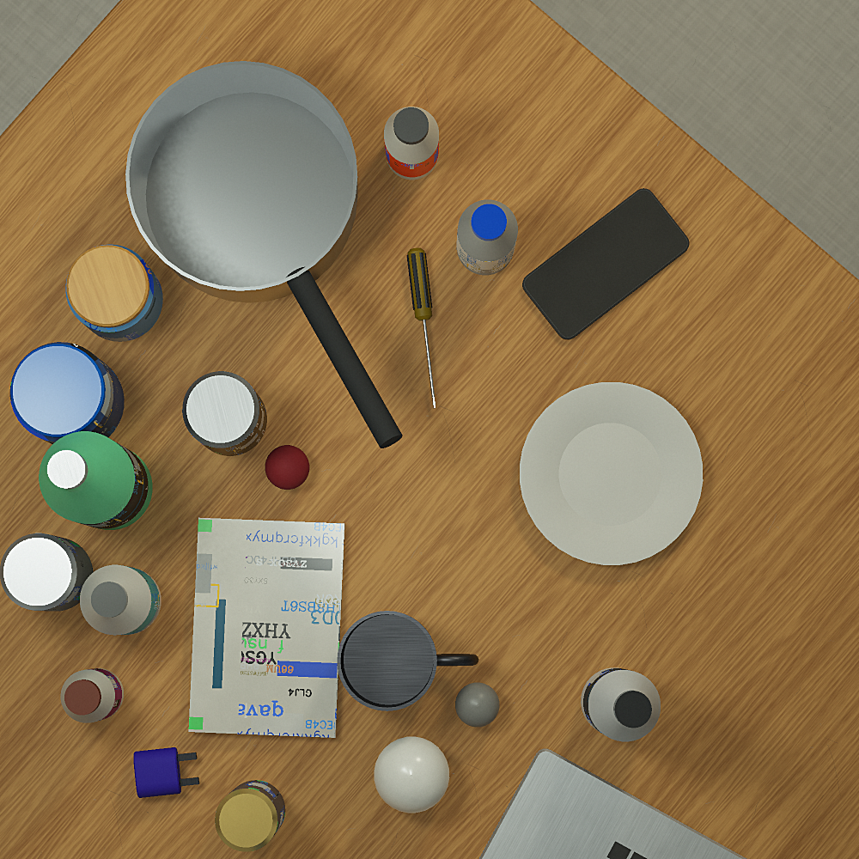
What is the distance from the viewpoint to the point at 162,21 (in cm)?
251.3

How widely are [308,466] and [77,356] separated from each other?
238mm

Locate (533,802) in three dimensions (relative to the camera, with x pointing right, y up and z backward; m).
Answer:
(0.092, -0.330, -2.452)

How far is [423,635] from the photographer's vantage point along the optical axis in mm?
2470

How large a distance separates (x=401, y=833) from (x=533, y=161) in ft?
2.02

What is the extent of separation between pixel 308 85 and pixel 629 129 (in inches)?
12.12

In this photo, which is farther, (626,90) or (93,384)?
(626,90)

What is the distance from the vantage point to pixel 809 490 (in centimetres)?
248.3

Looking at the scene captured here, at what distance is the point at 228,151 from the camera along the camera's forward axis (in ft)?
8.21

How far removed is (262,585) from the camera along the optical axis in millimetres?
2464

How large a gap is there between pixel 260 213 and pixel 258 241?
0.03 meters

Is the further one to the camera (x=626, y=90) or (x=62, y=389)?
(x=626, y=90)

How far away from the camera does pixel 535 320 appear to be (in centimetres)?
249.4

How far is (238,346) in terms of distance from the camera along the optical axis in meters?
2.49

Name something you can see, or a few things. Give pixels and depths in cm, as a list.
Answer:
- can (45, 572): 235.7 cm
- bottle (120, 600): 233.0 cm

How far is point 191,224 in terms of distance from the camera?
98.28 inches

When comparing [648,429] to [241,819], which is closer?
[241,819]

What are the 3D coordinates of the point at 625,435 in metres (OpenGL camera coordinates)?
(0.176, -0.006, -2.483)
